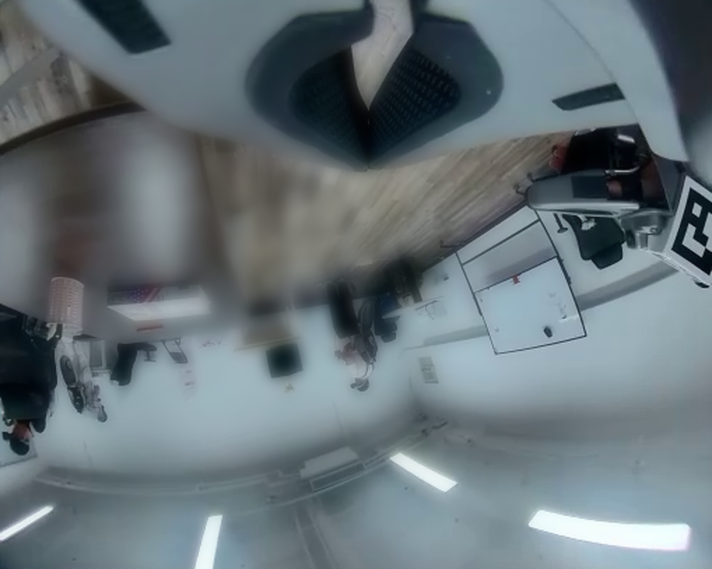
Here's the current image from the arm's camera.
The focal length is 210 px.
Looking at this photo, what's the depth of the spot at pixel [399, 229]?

~2.17 meters

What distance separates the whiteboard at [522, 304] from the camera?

~2.14 meters

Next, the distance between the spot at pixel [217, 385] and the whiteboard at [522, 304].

~4.72 meters

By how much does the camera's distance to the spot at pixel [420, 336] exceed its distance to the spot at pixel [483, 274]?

~1.42 meters

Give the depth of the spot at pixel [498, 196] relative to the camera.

~1.93 meters

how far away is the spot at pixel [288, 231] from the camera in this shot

~1.69 meters

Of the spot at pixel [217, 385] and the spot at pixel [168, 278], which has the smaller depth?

the spot at pixel [168, 278]

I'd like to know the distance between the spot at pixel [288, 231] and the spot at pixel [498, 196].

~2.20 meters

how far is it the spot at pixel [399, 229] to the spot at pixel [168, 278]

~2.07 meters

